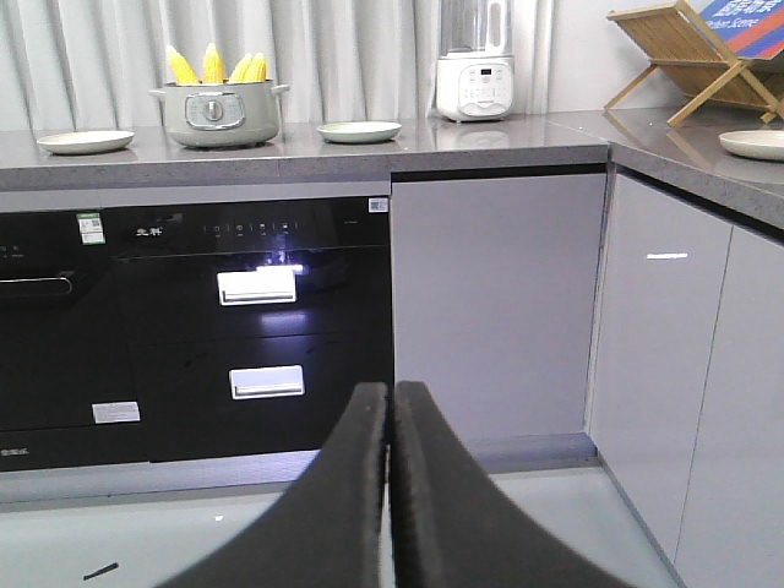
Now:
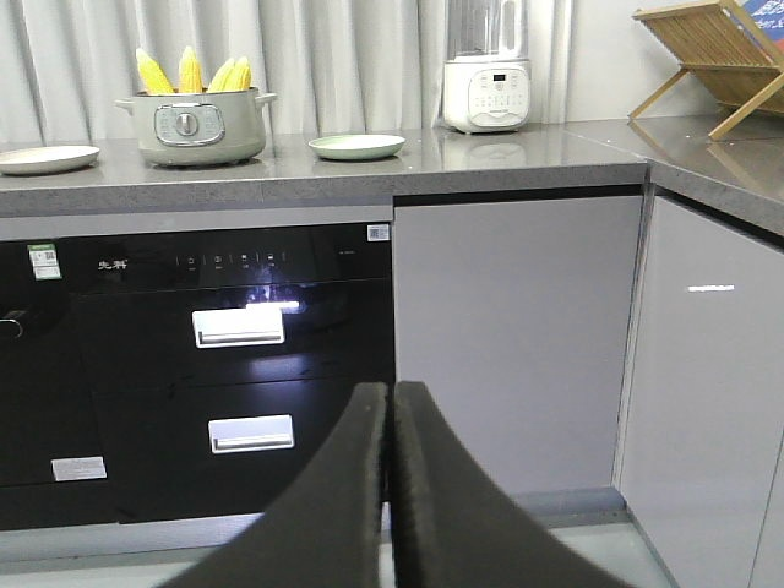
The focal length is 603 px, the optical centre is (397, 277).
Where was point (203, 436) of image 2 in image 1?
[225, 384]
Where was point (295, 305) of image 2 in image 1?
[306, 268]
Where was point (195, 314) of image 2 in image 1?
[219, 275]
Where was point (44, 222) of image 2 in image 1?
[92, 194]
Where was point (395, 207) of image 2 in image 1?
[392, 182]
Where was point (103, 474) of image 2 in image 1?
[137, 417]
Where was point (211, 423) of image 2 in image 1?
[231, 372]
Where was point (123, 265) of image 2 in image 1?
[158, 232]
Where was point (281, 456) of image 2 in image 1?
[292, 402]
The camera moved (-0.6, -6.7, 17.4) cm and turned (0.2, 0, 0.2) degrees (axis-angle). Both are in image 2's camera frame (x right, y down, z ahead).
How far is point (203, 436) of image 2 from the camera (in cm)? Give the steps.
In image 1: (225, 384)
Lens distortion: small
Corrected for the turn = (225, 384) rotated by (-0.2, 0, -0.2) degrees = (225, 387)
Shift in y = 387 − 436 = -49 px
Pixels from centre = 387 − 277 = 110 px
Depth = (focal length × move down − pixels from centre × move ahead) ÷ shift = (603 × (-6.7) − 110 × 17.4) ÷ (-49) = (-4040.1 − 1914) ÷ (-49) = -5954.1 ÷ (-49) = 121.5 cm
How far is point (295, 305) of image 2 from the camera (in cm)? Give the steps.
In image 1: (306, 268)
Lens distortion: small
Corrected for the turn = (306, 268) rotated by (-0.2, 0, -0.2) degrees = (306, 270)
Shift in y = 270 − 305 = -35 px
Pixels from centre = 270 − 277 = -7 px
Depth = (focal length × move down − pixels from centre × move ahead) ÷ shift = (603 × (-6.7) − (-7) × 17.4) ÷ (-35) = (-4040.1 − (-121.8)) ÷ (-35) = -3918.3 ÷ (-35) = 112.0 cm
